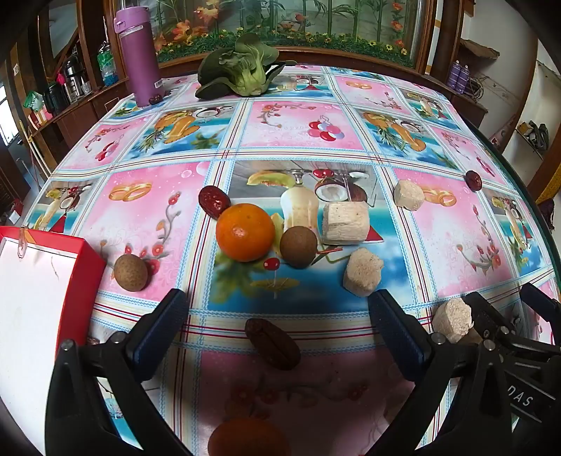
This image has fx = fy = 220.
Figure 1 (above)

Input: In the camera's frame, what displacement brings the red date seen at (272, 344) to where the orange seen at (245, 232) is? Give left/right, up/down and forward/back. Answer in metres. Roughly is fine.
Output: Left by 0.01 m; up by 0.05 m; forward by 0.02 m.
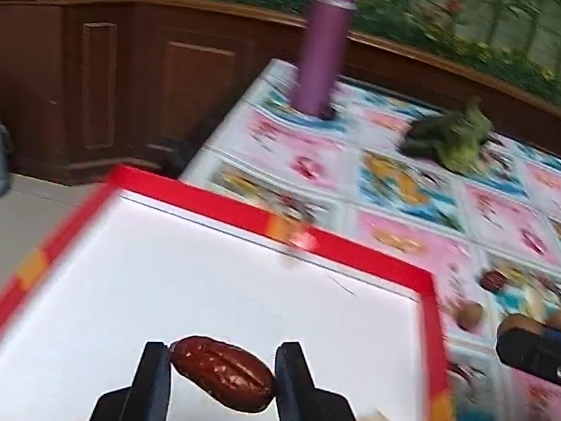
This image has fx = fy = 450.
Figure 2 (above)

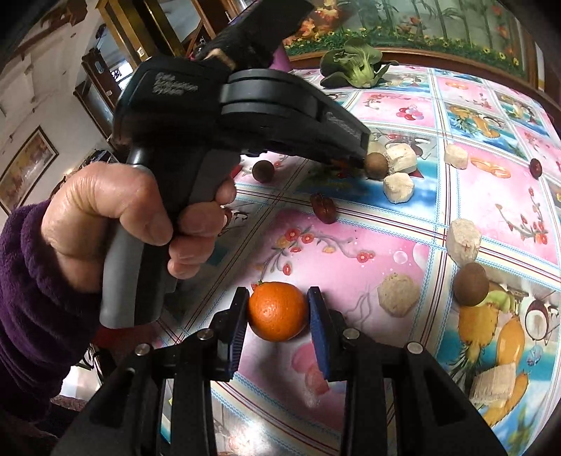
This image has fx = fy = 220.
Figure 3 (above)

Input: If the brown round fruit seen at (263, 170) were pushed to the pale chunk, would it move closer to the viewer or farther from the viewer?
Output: Closer.
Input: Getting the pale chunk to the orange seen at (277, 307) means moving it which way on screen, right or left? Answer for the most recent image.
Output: Left.
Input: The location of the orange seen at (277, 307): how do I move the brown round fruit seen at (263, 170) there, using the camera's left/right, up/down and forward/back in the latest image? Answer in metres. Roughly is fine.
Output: Right by 0.01 m; down by 0.10 m; back by 0.10 m.
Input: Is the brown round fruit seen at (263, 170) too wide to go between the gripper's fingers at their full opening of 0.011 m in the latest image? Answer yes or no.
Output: Yes.
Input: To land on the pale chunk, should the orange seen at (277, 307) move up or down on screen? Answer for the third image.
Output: Up.
